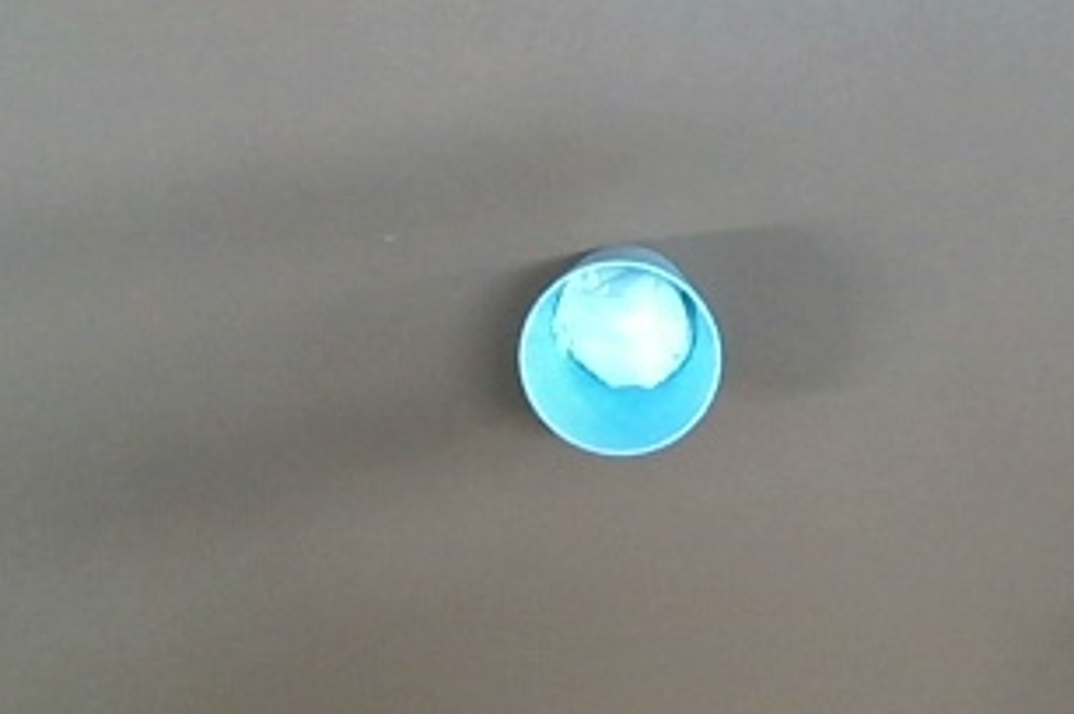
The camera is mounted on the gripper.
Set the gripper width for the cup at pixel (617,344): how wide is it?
8.1 centimetres.

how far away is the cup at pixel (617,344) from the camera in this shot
56.8 centimetres.

